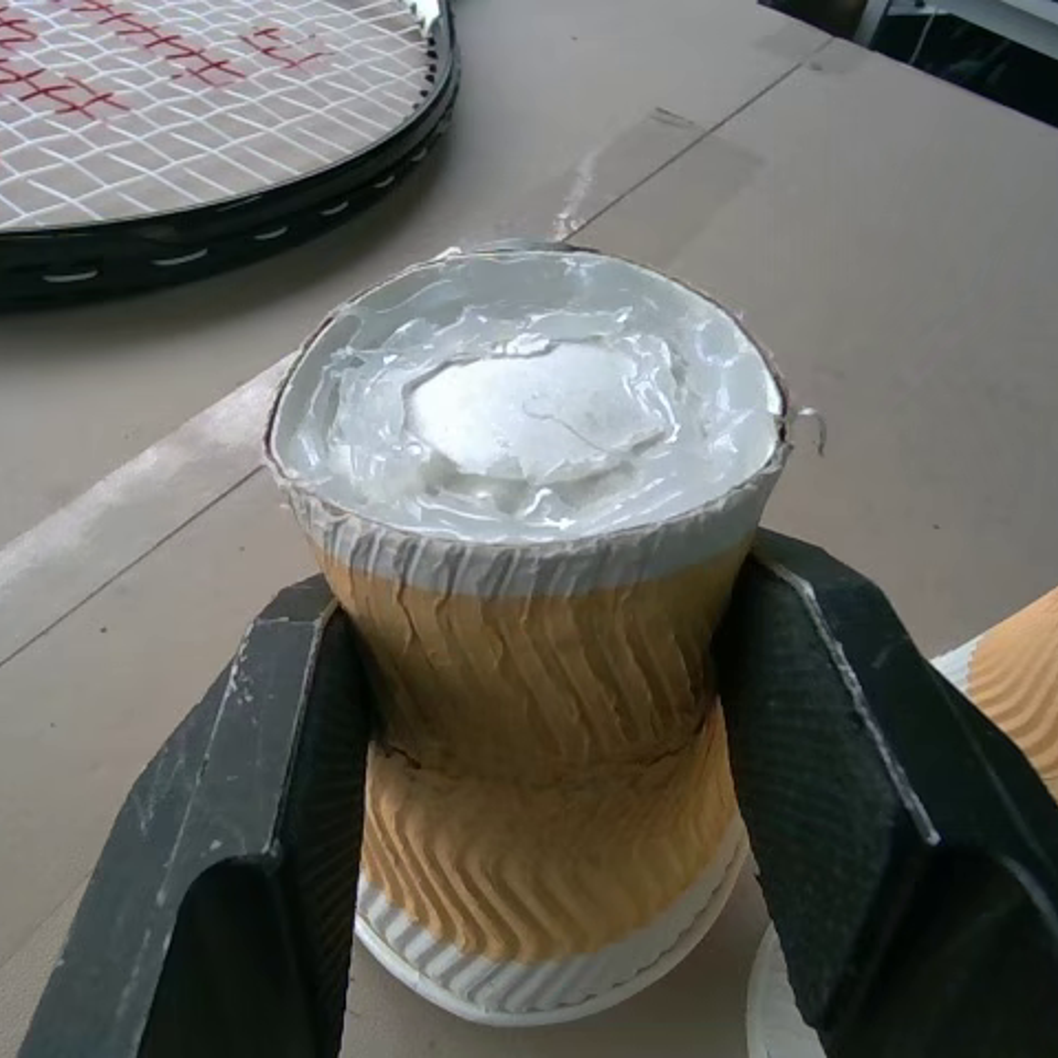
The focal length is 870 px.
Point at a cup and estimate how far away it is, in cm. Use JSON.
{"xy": [534, 686], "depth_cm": 7.8}
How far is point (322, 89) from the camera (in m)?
0.315
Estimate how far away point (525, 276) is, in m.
0.102
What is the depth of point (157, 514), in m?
0.189
